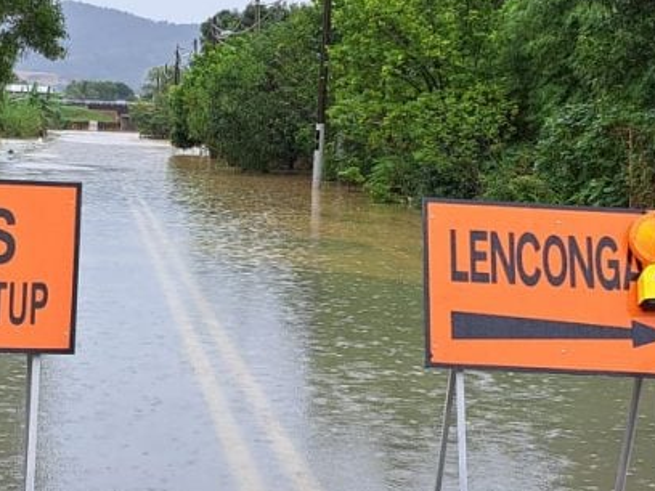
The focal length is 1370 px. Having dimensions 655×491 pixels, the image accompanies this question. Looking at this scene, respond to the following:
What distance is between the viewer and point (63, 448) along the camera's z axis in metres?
6.77

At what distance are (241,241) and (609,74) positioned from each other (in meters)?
5.97

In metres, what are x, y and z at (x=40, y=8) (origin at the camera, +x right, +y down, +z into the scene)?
(-8.15, -6.74, 38.42)

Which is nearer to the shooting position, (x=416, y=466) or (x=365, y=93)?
(x=416, y=466)

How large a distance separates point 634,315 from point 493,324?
56cm

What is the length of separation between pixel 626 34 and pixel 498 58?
964cm

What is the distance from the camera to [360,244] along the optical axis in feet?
59.4

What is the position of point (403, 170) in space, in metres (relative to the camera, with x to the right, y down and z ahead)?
(1.49, -1.48, 27.22)

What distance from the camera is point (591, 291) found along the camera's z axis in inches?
214

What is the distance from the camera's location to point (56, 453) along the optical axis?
21.9 feet

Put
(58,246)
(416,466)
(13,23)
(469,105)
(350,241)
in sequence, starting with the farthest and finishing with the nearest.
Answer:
(13,23) > (469,105) > (350,241) > (416,466) > (58,246)

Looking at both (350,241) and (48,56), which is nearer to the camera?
(350,241)

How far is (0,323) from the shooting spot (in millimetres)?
5053

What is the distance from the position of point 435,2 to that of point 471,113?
125 inches

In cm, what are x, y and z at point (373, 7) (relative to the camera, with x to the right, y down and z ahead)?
(92, -480, 2756)

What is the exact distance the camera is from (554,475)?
674 cm

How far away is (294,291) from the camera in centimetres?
1304

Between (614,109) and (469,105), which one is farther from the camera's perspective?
(469,105)

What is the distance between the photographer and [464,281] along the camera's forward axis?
5.35 meters

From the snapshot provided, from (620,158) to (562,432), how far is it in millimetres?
12041

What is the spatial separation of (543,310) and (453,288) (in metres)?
0.36

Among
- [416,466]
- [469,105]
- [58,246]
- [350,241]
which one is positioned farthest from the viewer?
[469,105]

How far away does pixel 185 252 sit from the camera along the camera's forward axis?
16.0 m
